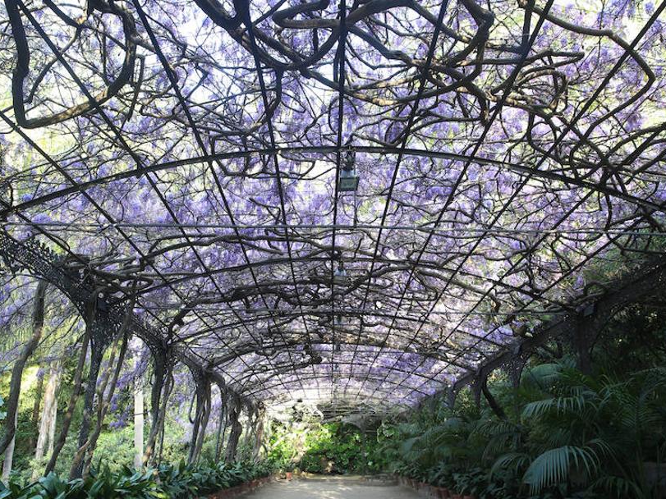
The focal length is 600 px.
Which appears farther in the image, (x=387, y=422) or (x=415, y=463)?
(x=387, y=422)

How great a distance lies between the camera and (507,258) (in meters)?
7.22

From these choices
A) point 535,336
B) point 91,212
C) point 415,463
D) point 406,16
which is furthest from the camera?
point 415,463

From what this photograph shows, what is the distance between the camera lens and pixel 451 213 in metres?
6.97

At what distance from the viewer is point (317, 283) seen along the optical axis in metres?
8.78

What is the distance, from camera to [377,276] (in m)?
8.07

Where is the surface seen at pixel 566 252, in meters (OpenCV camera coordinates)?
(2.94, 0.04, 7.57)

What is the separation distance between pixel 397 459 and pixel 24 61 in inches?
741

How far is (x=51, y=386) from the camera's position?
1609cm

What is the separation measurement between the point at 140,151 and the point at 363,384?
14.7 m

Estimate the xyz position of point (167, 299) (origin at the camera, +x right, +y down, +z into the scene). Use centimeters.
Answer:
(-250, 76, 901)

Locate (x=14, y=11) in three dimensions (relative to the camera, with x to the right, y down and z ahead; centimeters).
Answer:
(-178, -133, 333)

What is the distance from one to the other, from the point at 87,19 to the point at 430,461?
12458 millimetres

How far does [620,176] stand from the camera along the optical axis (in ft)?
18.7

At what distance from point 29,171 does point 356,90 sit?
320 cm

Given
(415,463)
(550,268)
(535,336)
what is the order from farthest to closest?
(415,463), (535,336), (550,268)

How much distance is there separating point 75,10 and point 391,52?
2421 mm

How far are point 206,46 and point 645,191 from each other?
4.34 metres

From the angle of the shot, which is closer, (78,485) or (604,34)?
(604,34)

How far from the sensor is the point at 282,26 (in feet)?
11.5

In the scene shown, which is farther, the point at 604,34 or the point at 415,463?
the point at 415,463

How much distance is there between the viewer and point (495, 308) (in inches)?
357

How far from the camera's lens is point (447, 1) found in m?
3.40
